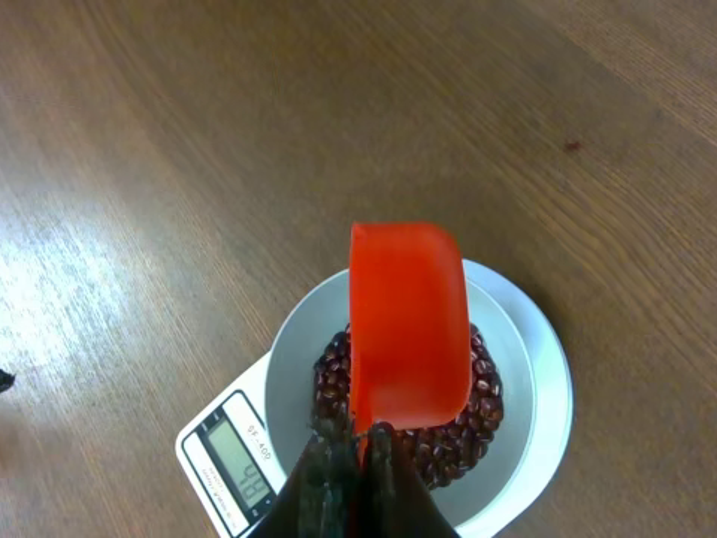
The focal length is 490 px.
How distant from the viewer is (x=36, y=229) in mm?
407

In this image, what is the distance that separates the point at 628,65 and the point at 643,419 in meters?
0.228

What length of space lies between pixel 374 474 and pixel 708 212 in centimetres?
29.9

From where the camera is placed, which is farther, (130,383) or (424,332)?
(130,383)

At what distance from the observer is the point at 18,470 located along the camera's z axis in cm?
34.6

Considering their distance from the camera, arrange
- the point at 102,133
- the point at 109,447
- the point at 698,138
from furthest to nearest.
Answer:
1. the point at 102,133
2. the point at 109,447
3. the point at 698,138

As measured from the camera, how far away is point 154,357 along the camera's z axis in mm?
343

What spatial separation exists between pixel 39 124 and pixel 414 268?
0.467 meters

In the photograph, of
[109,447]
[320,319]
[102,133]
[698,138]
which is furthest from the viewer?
[102,133]

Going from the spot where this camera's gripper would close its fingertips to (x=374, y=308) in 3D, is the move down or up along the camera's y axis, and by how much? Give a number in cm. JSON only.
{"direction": "up", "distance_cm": 2.5}

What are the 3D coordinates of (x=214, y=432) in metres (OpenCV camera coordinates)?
(-0.088, 0.100, 0.297)

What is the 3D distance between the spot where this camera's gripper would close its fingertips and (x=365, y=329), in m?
0.027

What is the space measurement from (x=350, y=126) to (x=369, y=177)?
0.151 feet

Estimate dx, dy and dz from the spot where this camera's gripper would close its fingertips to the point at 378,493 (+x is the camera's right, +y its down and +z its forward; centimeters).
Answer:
(0.2, -0.4, -2.9)

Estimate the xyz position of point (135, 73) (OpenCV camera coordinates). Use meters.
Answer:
(-0.199, -0.174, 0.432)

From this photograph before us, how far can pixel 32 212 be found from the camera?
1.356 feet

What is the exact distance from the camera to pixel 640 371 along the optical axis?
0.266m

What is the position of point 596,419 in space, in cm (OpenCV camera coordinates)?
(13.1, 8.3, 26.4)

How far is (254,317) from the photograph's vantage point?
13.09 inches

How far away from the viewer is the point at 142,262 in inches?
14.54

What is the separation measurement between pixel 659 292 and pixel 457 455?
0.500 feet

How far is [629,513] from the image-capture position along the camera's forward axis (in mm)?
248

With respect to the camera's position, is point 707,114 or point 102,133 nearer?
point 707,114

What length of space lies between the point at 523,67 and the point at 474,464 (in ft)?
0.870

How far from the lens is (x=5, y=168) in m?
0.438

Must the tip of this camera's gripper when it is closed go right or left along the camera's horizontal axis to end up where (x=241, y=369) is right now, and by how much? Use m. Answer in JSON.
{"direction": "left", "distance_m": 0.079}

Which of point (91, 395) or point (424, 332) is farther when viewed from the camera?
point (91, 395)
